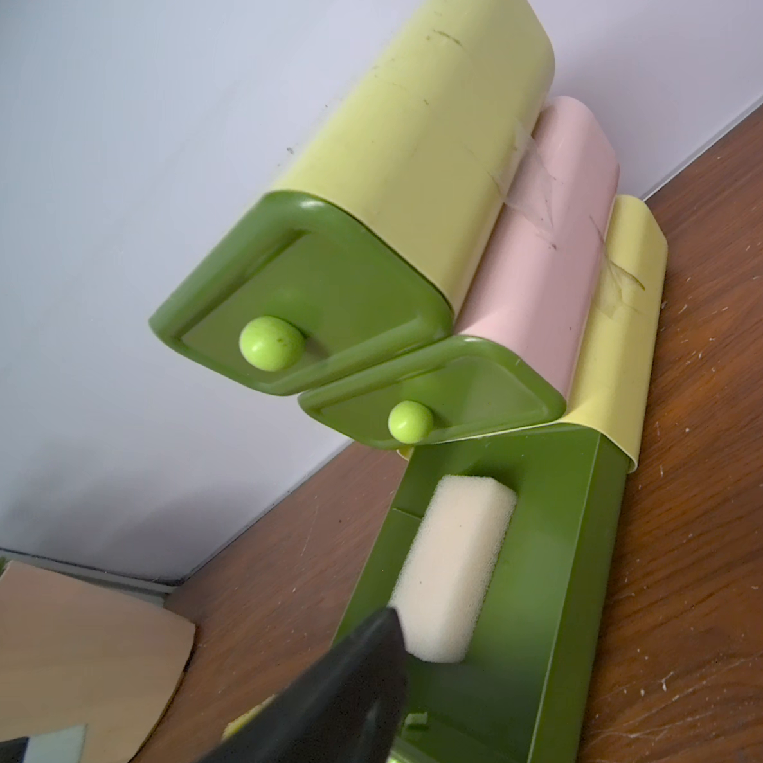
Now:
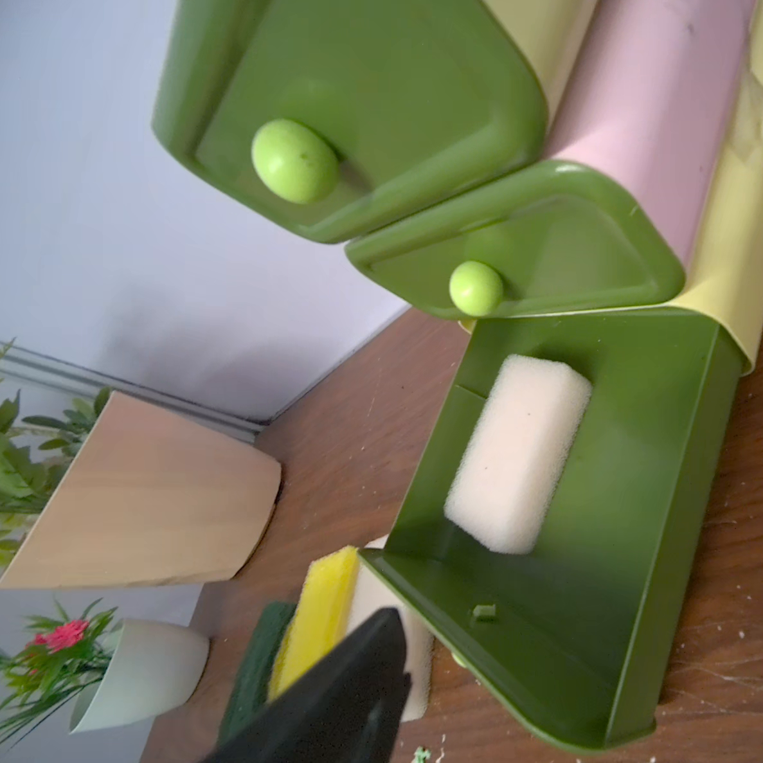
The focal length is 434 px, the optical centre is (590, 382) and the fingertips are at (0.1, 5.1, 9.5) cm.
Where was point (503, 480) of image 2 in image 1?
[436, 591]
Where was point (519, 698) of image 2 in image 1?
out of view
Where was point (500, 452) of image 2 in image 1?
[434, 566]
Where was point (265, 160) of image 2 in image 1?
[249, 344]
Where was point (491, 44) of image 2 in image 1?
[415, 277]
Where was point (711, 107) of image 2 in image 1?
[576, 290]
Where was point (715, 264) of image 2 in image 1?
[593, 390]
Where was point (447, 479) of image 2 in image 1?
[382, 599]
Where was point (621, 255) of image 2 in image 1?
[518, 390]
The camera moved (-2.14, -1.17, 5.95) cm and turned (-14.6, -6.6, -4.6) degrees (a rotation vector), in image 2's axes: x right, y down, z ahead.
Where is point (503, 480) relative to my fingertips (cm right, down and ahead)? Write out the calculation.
Same point in image 1: (436, 591)
Lens distortion: small, but non-square pixels can throw off triangulation
Depth by eye ≈ 27.6 cm
Right of the camera ≈ -5.6 cm
Down from the camera ≈ 5.8 cm
Offset = (right, down, depth) − fingertips = (-5.6, 5.8, 27.6) − (0.1, 5.1, 9.5) = (-5.7, 0.7, 18.1) cm
Would the fingertips close on that exact spot? no
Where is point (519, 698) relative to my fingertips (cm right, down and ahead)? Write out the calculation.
Same point in image 1: out of view, so can't triangulate
Depth by eye ≈ 16.8 cm
Right of the camera ≈ -2.8 cm
Down from the camera ≈ 11.5 cm
Offset = (right, down, depth) − fingertips = (-2.8, 11.5, 16.8) − (0.1, 5.1, 9.5) = (-2.9, 6.4, 7.3) cm
Would the fingertips close on that exact spot? no
